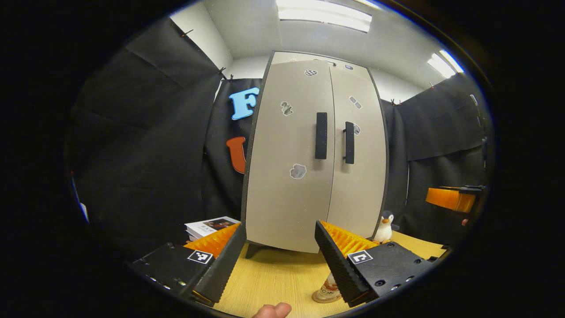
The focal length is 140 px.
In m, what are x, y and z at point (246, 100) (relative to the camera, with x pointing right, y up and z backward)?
(-0.271, 0.535, -0.974)

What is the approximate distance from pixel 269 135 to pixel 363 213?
437 millimetres

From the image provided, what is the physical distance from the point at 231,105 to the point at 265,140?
0.782m

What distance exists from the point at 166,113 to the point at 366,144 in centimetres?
93.7

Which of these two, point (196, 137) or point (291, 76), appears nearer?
point (291, 76)

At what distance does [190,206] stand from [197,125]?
1.970ft

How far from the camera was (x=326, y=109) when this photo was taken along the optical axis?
0.413 meters

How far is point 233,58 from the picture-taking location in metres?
1.425

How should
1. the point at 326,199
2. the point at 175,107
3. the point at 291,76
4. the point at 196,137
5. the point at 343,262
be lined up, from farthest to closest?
the point at 196,137 → the point at 175,107 → the point at 291,76 → the point at 326,199 → the point at 343,262

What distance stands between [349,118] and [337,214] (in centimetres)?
36.8

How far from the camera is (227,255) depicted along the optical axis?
0.270 feet

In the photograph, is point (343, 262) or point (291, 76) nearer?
point (343, 262)

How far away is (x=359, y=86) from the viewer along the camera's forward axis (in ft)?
1.499

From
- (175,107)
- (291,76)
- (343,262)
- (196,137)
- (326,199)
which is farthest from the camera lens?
(196,137)

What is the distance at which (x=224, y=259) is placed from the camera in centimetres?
7.4

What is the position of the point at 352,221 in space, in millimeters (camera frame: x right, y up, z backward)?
(233, -226, -389)

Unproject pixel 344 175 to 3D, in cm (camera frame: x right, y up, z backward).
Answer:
(19.3, -5.1, -40.7)

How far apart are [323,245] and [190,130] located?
917 millimetres

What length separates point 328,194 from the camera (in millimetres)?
375

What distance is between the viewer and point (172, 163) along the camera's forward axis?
0.603m

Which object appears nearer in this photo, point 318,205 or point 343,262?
point 343,262

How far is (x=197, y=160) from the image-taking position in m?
0.813

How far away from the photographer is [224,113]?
3.145 ft
